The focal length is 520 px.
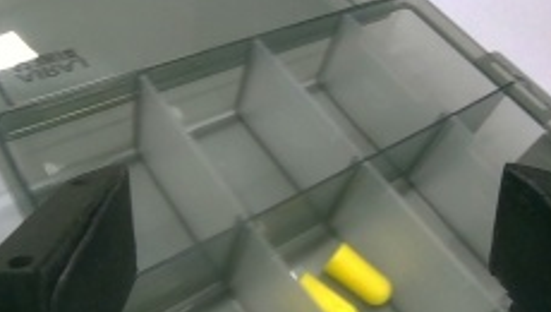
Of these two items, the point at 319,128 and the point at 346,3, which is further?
the point at 346,3

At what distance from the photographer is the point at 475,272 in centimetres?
21.0

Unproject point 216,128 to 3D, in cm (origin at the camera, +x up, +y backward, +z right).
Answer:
(1.2, -22.0, -2.5)

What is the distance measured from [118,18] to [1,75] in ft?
0.21

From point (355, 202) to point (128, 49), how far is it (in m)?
0.13

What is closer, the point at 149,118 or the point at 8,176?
the point at 8,176

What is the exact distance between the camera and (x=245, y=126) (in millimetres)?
224

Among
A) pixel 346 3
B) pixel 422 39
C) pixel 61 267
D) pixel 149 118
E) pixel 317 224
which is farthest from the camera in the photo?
pixel 346 3

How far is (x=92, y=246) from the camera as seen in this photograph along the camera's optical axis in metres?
0.07

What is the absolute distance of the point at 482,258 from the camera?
0.694ft

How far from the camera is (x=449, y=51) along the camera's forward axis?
0.792 ft

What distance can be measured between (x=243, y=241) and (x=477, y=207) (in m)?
0.10

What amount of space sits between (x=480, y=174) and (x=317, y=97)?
0.08 meters

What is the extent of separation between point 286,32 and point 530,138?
0.383 ft

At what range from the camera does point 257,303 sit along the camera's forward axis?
6.44 inches

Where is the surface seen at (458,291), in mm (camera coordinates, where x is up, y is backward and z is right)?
(-42, -161, 57)

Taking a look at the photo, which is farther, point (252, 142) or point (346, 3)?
point (346, 3)

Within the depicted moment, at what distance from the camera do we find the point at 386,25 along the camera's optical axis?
24.5 centimetres

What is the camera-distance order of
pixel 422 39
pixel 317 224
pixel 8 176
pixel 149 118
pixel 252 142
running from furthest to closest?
pixel 422 39 > pixel 252 142 > pixel 317 224 > pixel 149 118 > pixel 8 176

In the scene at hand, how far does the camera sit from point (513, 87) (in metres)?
0.23

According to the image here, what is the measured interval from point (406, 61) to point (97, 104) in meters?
0.16

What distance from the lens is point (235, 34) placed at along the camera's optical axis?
10.31 inches

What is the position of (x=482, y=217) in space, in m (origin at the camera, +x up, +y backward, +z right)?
(-0.024, -0.206, 0.081)
